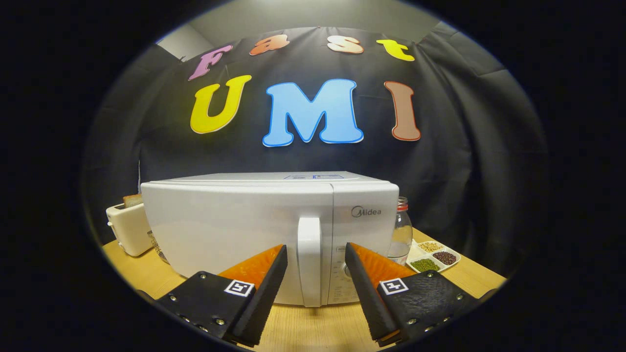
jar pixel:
(x=402, y=229)
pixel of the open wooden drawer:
Can't see any open wooden drawer
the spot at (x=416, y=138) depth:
49.1 cm
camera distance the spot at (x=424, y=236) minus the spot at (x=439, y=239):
-12.2 cm
